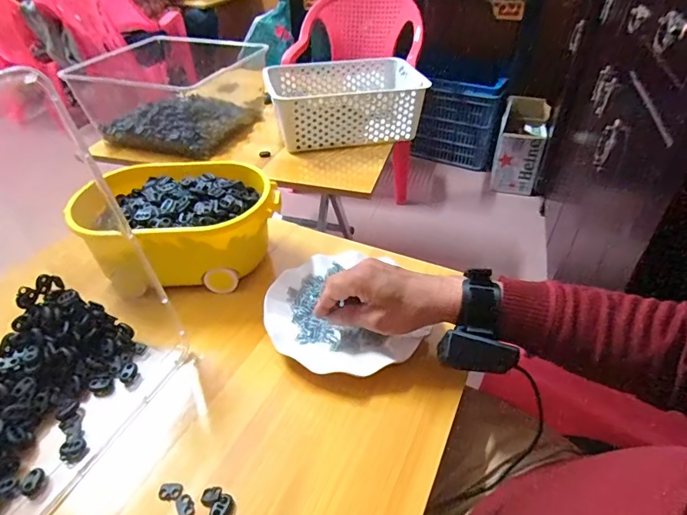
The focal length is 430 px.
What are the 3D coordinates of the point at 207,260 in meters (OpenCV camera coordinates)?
(-0.160, 0.003, 0.513)

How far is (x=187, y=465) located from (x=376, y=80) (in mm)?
856

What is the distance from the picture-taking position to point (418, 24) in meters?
1.493

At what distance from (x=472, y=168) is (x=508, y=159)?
0.863 ft

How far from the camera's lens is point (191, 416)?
0.419m

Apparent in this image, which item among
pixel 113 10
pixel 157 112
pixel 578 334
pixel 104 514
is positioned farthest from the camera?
pixel 113 10

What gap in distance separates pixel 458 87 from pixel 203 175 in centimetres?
137.7

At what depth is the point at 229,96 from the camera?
3.686 feet

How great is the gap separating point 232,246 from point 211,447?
224mm

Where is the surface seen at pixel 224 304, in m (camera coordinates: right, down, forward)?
(-0.148, 0.059, 0.543)

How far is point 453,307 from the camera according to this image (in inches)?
16.36

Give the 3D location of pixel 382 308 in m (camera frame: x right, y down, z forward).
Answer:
(0.037, 0.049, 0.413)

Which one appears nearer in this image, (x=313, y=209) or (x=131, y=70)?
(x=313, y=209)

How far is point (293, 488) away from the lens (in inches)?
14.49

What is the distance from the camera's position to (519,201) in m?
1.642

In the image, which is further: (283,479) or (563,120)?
(563,120)

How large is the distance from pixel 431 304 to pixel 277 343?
0.542 feet

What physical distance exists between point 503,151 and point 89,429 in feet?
5.197

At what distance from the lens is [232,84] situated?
112.4cm

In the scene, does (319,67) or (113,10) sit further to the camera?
(113,10)

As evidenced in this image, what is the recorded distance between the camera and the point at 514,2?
1.473 metres

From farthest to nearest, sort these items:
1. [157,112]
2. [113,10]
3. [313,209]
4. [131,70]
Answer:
[131,70] > [113,10] > [313,209] > [157,112]

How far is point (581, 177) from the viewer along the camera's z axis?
157.2cm
